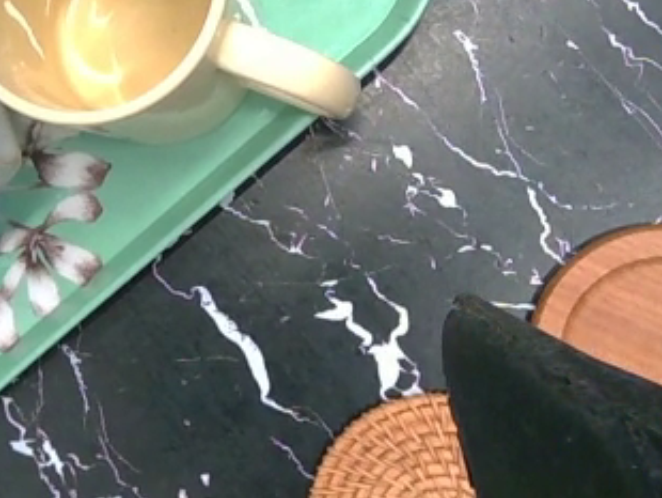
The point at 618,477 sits 9.3 cm from the camera.
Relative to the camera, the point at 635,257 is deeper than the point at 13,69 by 6.4 cm.
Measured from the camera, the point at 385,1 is 30.4 cm away.
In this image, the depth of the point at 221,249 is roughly 31.5 cm.
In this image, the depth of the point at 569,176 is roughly 31.0 cm.
